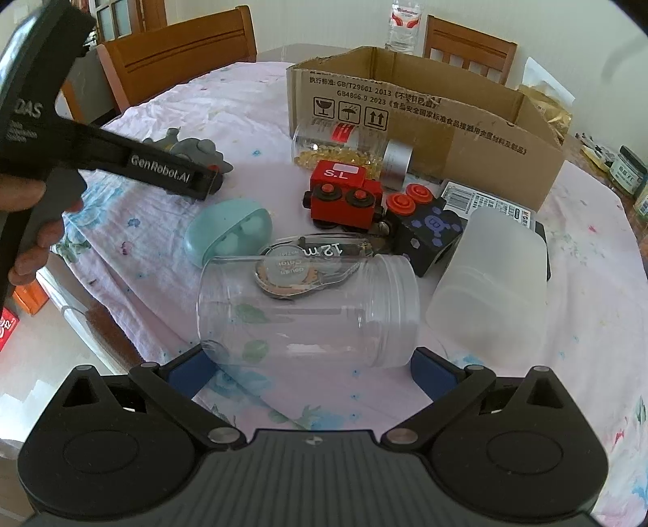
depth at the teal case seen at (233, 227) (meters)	0.176
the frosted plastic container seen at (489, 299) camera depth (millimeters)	129
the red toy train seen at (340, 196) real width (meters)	0.053
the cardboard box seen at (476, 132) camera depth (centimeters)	19.2
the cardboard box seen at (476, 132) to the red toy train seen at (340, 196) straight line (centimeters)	12.6
